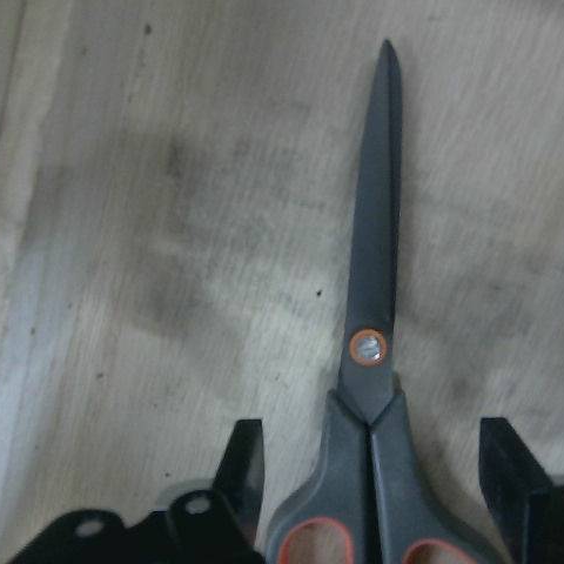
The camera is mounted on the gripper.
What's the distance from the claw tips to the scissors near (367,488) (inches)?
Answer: 0.4
